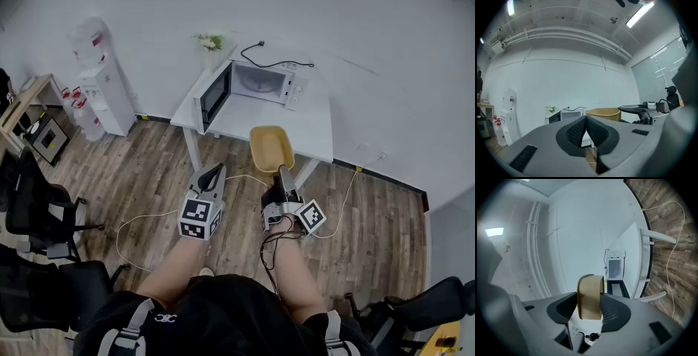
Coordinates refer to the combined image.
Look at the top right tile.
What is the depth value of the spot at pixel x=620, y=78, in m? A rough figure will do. 1.88 meters.
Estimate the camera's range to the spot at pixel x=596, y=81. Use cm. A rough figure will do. 146 centimeters.
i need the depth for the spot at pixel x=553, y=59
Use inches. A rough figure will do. 49 inches.
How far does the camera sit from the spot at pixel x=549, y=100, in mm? 958 millimeters.
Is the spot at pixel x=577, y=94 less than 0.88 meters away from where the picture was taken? No.
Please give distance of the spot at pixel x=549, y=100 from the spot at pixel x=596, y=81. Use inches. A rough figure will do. 51 inches.
